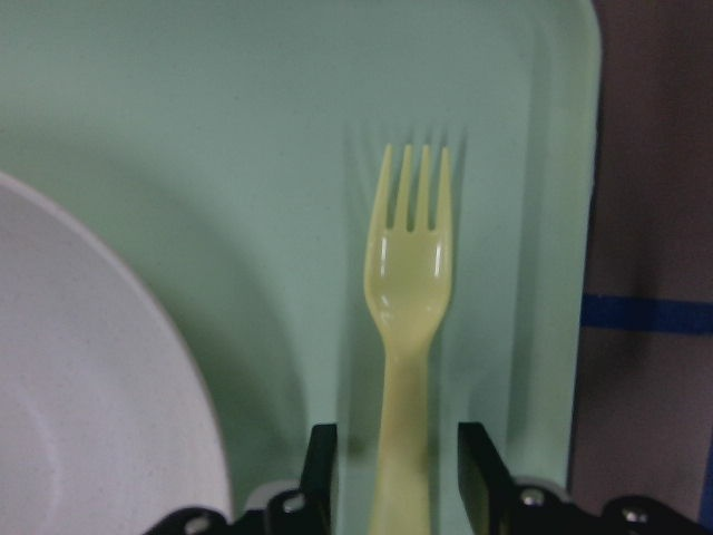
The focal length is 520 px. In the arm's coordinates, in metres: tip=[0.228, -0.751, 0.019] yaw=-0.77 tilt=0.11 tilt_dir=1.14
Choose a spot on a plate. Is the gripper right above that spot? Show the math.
Plate: pixel (109, 443)
Going straight down, the gripper lands at: (397, 455)
Gap right in the image: about -0.093 m
Gap up in the image: about 0.004 m
Image right, in the arm's axes = (cos(yaw), sin(yaw)) = (cos(-0.77), sin(-0.77)) = (0.718, -0.696)
Image up, in the arm's axes = (-sin(yaw), cos(yaw)) = (0.696, 0.718)
Move = gap right * image right + gap up * image up = -0.093 * (0.718, -0.696) + 0.004 * (0.696, 0.718) = (-0.064, 0.068) m
Target = tip + move = (0.228, -0.751) + (-0.064, 0.068) = (0.164, -0.683) m
Distance to move = sqrt((-0.064)^2 + 0.068^2) = 0.093 m
Lined up (within 0.02 m)? 0.093 >= 0.02, so no
